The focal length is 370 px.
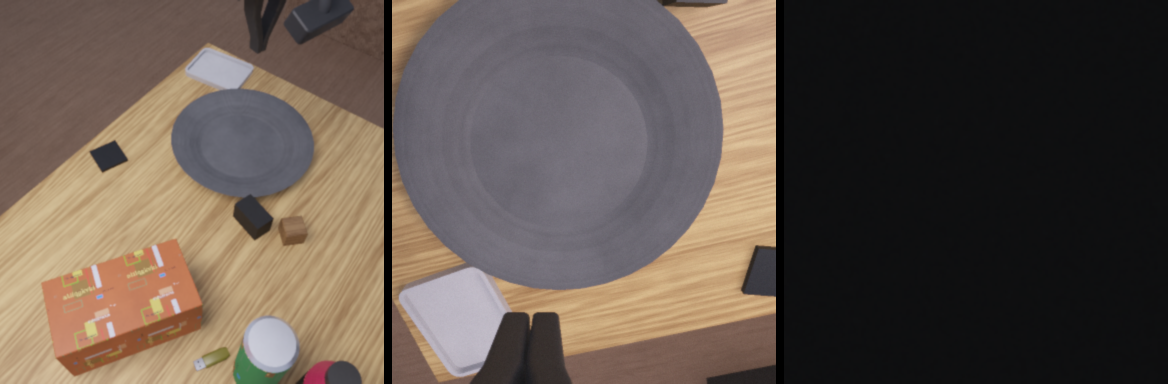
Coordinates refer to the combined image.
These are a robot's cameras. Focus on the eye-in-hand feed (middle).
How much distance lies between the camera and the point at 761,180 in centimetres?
30.1

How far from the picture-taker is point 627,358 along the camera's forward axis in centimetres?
142.1

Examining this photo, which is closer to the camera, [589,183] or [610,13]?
[610,13]

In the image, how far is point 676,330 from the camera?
35.6 cm

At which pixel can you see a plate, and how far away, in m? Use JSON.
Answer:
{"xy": [558, 136], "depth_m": 0.275}

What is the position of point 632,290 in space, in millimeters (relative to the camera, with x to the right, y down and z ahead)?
(43, 88, 336)

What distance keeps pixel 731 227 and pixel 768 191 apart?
0.131ft

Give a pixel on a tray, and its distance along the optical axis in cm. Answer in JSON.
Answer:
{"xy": [456, 315], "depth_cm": 33.5}

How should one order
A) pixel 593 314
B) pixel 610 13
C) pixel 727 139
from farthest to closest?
pixel 593 314 > pixel 727 139 > pixel 610 13

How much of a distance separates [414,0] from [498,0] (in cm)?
6.1

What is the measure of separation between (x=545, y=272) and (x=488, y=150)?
109mm

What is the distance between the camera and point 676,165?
280mm

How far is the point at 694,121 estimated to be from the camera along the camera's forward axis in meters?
0.264

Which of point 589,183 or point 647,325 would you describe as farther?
point 647,325

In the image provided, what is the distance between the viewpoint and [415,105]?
0.814 ft

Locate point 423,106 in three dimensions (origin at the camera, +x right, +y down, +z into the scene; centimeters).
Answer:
(-11.0, -5.8, 25.0)

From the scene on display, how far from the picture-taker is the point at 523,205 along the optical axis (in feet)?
0.968

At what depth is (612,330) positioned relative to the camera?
0.353 meters

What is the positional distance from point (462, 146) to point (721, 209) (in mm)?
210
